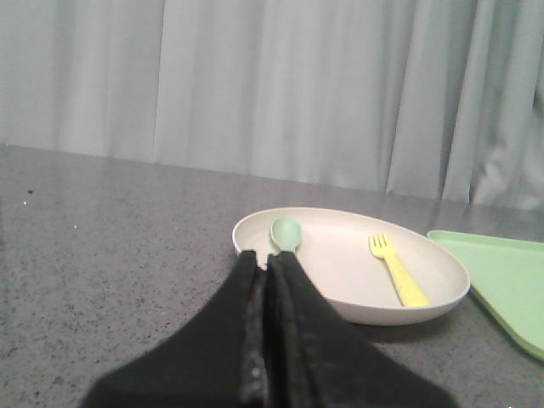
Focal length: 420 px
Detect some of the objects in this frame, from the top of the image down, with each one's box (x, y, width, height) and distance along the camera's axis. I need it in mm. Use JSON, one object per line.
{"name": "white curtain", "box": [0, 0, 544, 210], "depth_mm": 744}
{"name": "white oval bowl", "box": [232, 207, 238, 119], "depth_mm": 457}
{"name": "green spoon", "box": [270, 217, 32, 36], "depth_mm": 457}
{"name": "green tray", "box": [428, 230, 116, 130], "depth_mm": 459}
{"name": "yellow fork", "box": [369, 234, 61, 72], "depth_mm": 371}

